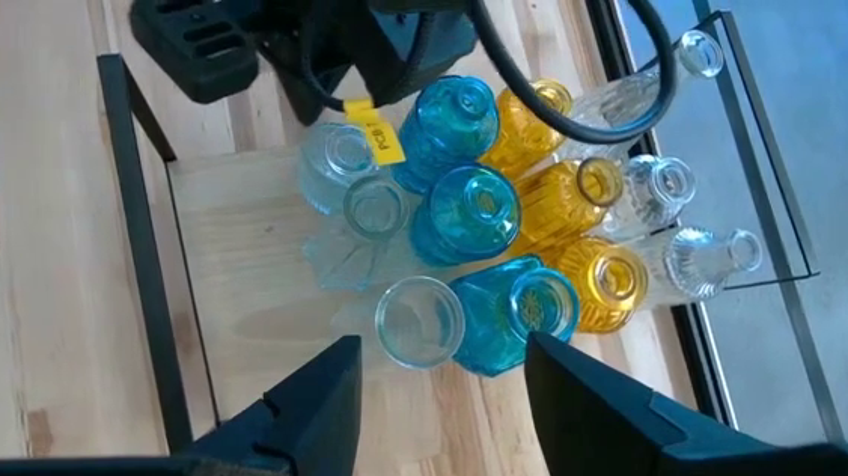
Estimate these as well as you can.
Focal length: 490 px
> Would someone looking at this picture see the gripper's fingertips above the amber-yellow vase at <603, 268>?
no
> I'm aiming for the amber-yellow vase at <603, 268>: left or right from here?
right
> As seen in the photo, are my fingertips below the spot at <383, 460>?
no
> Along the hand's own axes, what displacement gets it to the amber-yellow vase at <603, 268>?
right by 12.8 cm / down by 6.0 cm / forward by 21.6 cm
